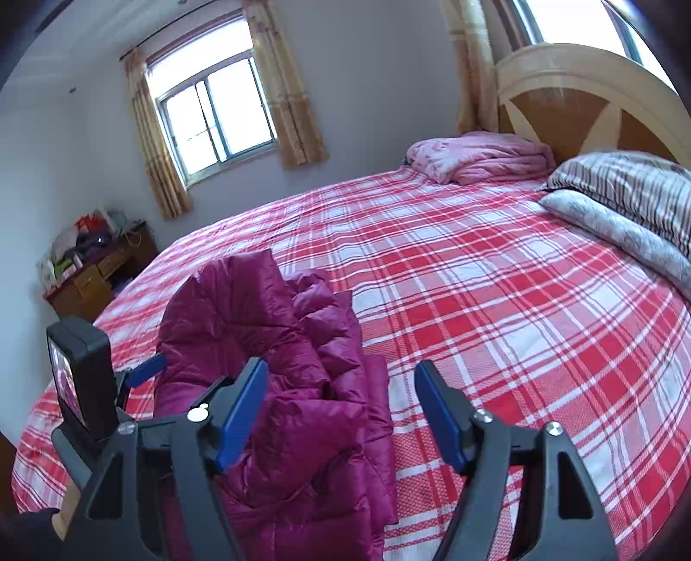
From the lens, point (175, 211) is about 202.9 centimeters away.
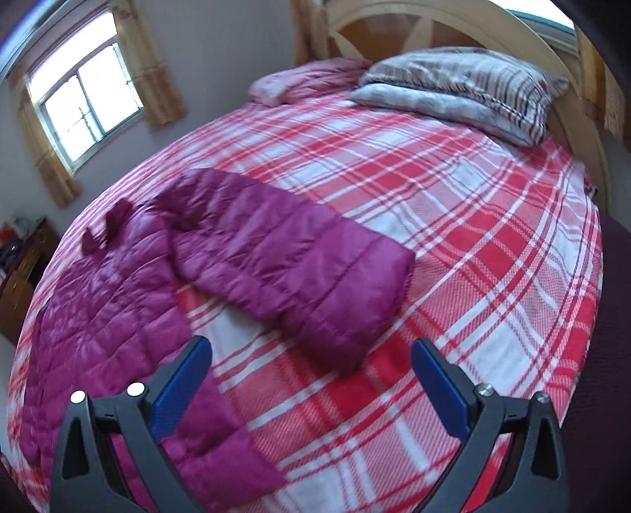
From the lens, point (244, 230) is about 20.0 centimeters away.
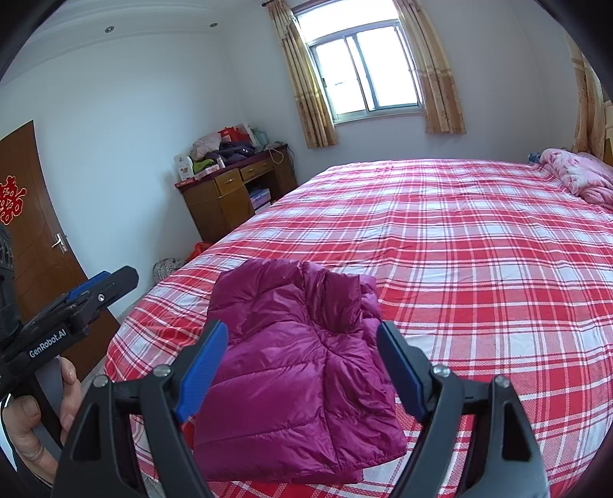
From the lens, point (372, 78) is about 168.7 centimeters away.
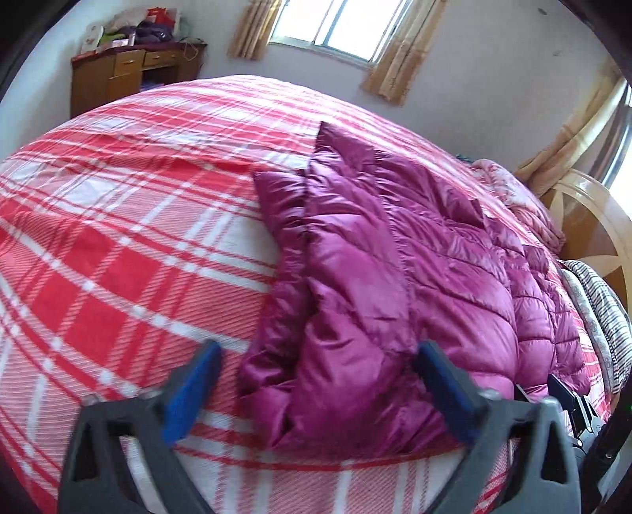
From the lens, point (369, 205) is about 16.5 centimeters away.
